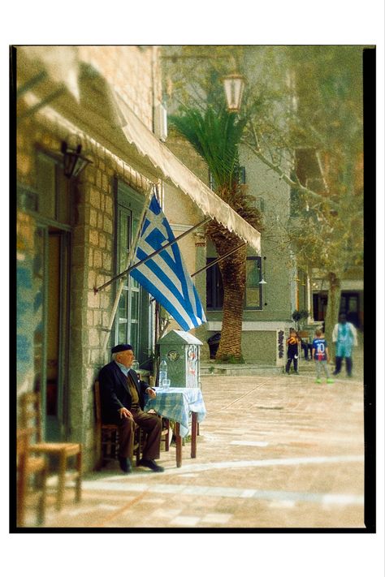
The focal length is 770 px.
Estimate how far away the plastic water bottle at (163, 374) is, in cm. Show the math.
Endpoints: (163, 359), (163, 387)
Physical size ≈ 28.0 cm
Size in the image = 387 - 359 = 28 px
Distance from the camera = focal length × physical size / size in the image = 770 × 28.0 / 28 = 770.0 cm
